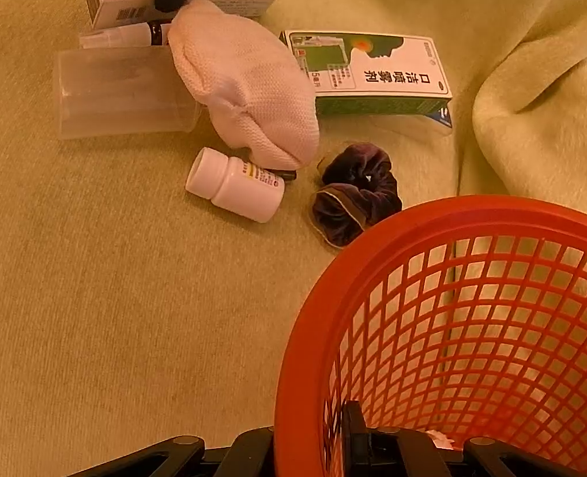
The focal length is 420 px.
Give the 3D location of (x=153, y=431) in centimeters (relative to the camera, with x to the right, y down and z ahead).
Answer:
(-6.7, 8.7, 16.3)

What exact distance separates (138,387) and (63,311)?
50 mm

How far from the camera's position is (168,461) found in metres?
0.07

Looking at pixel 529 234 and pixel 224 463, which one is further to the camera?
pixel 529 234

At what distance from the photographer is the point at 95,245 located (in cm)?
17.6

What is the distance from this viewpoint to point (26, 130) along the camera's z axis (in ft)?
0.55

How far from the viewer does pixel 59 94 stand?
0.17 metres

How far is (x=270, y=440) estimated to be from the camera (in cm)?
7.9

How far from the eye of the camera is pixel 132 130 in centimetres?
19.4

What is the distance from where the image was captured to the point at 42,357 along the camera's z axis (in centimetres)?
14.7

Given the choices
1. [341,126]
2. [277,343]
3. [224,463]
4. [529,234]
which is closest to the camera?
[224,463]

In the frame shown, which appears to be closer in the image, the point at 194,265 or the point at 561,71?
the point at 194,265

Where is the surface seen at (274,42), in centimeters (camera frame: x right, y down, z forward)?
(-1.1, -10.9, 20.4)

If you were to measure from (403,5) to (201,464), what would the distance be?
43.3 cm

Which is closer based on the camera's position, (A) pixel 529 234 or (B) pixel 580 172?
(A) pixel 529 234

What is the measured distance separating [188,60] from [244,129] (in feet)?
0.15

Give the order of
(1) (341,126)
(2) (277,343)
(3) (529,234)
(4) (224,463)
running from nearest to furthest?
(4) (224,463) < (3) (529,234) < (2) (277,343) < (1) (341,126)

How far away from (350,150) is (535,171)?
17.0 cm

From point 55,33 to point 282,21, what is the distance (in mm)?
176

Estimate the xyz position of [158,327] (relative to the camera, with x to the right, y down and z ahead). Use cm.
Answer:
(-6.5, 4.1, 18.1)

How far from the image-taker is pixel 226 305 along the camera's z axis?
0.21 m

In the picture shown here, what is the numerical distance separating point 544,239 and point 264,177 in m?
0.14

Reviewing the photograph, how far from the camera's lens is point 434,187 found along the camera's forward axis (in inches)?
14.14
